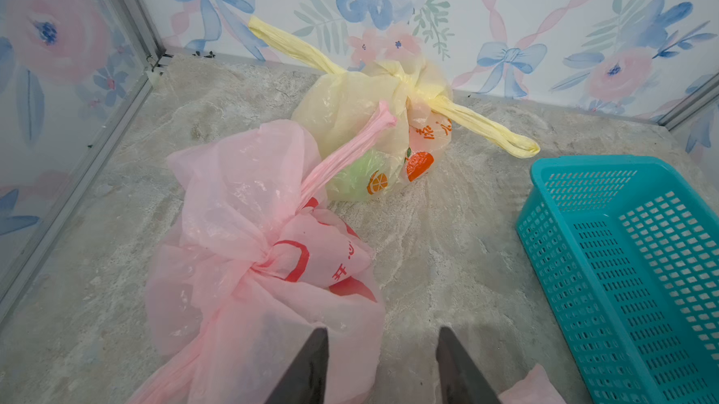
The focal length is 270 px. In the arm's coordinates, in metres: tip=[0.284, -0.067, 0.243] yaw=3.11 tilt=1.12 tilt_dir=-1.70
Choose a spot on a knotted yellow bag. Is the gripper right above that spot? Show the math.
Knotted yellow bag: pixel (358, 112)
Where the gripper would land: (338, 377)
Gap right in the image ≈ -0.008 m (as if seen from straight overhead; perspective puts the point's pixel right of the landing spot)
Gap up in the image ≈ 0.224 m
Image right, in the arm's axes = (cos(yaw), sin(yaw)) = (cos(3.11), sin(3.11)) = (-1.000, 0.032)
Image up, in the arm's axes = (-sin(yaw), cos(yaw)) = (-0.032, -1.000)
Move = gap right × image right + gap up × image up = -0.008 × (-1.000, 0.032) + 0.224 × (-0.032, -1.000) = (0.001, -0.224) m
Target = tip + move = (0.284, -0.067) + (0.001, -0.224) = (0.285, -0.291) m
Length of the move = √(0.001² + (-0.224)²) = 0.224 m
Lined up (within 0.02 m)? 0.224 ≥ 0.02, so no
